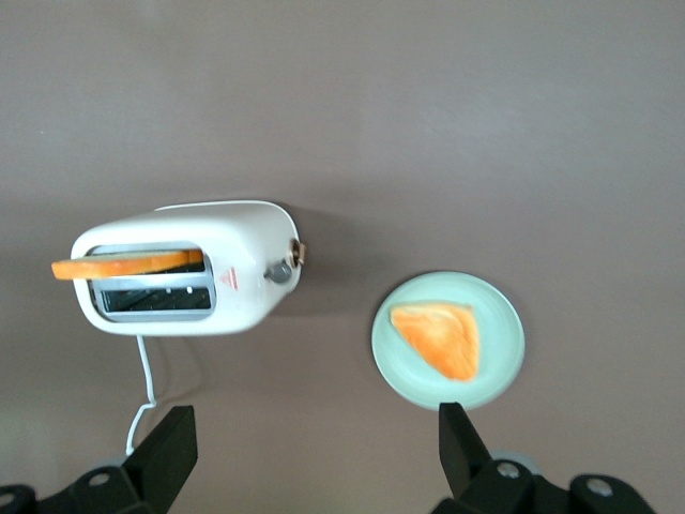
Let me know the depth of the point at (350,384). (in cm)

62.0cm or so.

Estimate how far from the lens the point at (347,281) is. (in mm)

Somewhere near 584mm.

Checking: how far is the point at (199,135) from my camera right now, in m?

Roughly 0.566m.

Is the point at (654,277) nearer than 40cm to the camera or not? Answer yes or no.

no

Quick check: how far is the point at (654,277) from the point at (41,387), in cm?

Around 96.1cm.

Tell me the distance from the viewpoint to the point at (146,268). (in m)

Depth: 0.387m.

